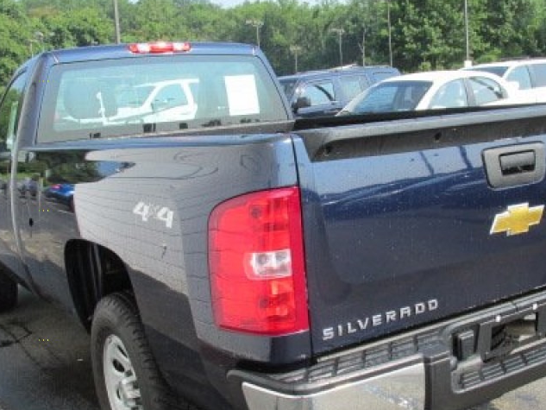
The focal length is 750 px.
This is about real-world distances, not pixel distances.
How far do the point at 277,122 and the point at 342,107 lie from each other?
37.1 ft

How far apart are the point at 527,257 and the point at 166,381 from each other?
144 centimetres

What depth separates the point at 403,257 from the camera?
2444 mm

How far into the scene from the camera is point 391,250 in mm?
2412

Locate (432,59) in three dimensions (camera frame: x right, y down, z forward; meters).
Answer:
(16.18, -14.66, 76.07)

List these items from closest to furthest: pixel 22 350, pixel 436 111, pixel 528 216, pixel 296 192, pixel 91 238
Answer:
pixel 296 192, pixel 528 216, pixel 91 238, pixel 436 111, pixel 22 350

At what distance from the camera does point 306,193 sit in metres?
2.25

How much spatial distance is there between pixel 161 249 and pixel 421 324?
934mm

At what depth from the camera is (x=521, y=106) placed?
320 centimetres

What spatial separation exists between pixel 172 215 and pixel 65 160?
115cm

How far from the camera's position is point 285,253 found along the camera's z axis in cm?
224

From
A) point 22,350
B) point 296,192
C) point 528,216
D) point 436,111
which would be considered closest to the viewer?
point 296,192

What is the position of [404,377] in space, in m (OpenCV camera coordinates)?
(0.41, 0.53, 2.29)

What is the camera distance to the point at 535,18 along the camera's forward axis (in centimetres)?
7964

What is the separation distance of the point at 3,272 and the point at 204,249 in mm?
3520

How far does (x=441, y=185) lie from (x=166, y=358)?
1172 mm

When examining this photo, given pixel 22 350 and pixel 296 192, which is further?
pixel 22 350

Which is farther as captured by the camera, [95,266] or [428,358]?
[95,266]

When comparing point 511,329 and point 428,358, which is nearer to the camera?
point 428,358

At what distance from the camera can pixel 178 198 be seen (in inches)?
99.4

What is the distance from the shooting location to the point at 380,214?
237 centimetres

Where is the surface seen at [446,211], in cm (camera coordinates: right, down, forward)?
(59, 2, 251)

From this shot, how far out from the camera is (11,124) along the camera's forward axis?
4.73 m
